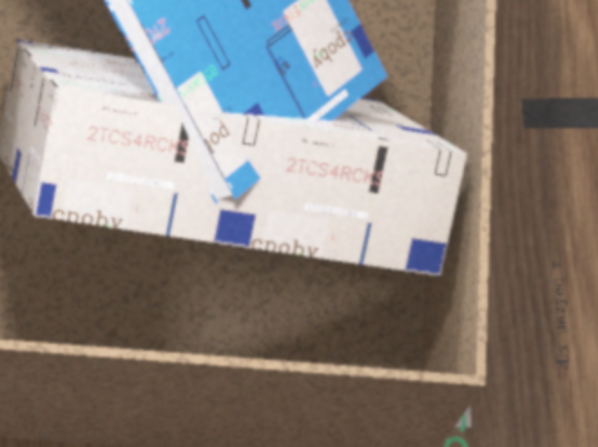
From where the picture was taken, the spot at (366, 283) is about 1.26 meters away.
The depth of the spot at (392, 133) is 1.10 meters.
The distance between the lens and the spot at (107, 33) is 1.30 meters.
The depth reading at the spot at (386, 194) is 1.07 meters.
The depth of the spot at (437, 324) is 1.19 meters.
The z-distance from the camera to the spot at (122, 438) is 1.20 meters.
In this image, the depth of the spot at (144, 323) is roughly 1.24 meters.
